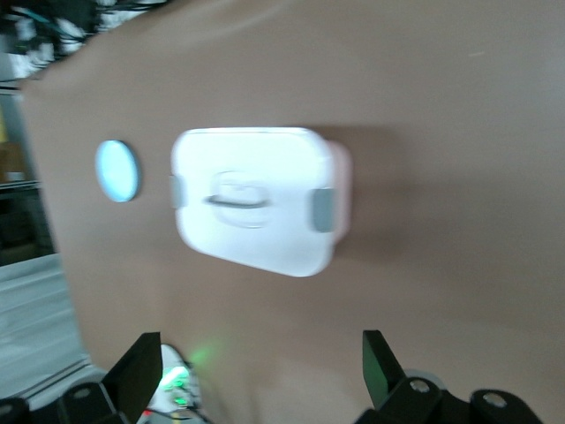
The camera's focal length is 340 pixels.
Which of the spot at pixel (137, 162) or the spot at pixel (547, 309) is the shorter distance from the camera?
the spot at pixel (547, 309)
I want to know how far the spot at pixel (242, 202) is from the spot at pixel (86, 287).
about 110.1 centimeters
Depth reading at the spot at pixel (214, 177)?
about 61.9 centimeters
